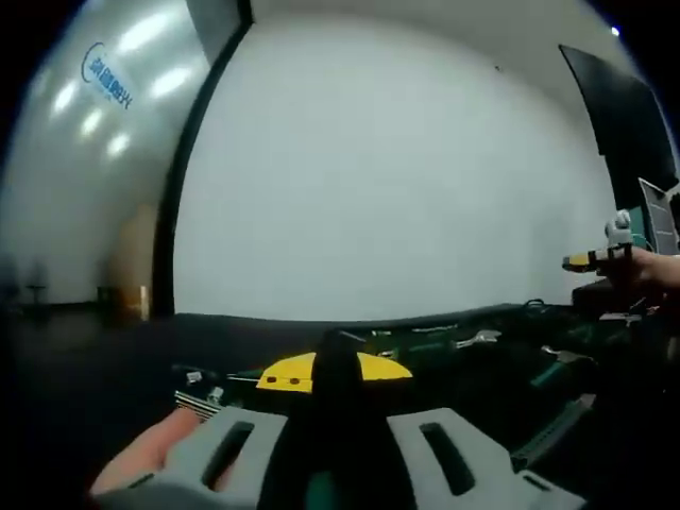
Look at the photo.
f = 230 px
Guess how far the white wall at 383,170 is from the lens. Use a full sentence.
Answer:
The camera is separated from the white wall at 383,170 by 676 mm.
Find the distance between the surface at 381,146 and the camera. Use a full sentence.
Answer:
The surface at 381,146 is at a depth of 683 mm.
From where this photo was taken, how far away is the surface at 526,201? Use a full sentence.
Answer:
The camera sees the surface at 526,201 at a depth of 767 mm.
